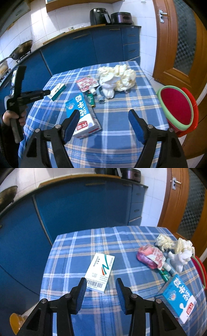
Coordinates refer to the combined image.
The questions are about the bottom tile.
Checking: how far is the blue plaid tablecloth at <76, 260> from my camera right now? Report lengths in cm.

21.8 cm

Between the white medicine box at <100, 272> and the blue plaid tablecloth at <76, 260>, how far is it? Report lengths in cm.

8.3 cm

Give me the range from the camera to the white medicine box at <100, 272>. Report lengths in cm.

17.2 cm

What is the depth value of the point at <47, 278>? Report lengths in cm.

17.8 cm

